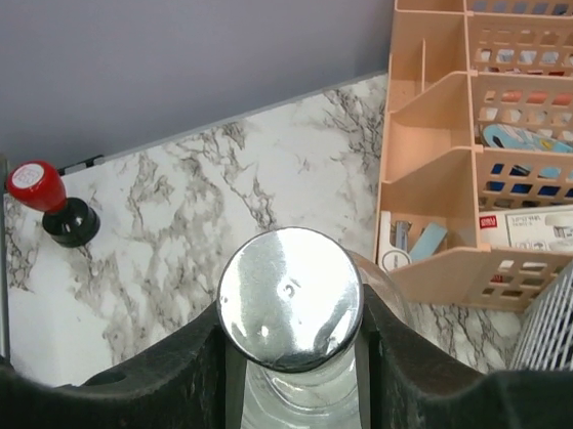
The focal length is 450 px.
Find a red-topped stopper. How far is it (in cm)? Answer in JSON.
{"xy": [35, 185], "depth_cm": 32.8}
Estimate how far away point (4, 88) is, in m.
0.389
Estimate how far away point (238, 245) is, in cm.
38.0
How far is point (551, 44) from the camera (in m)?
0.414
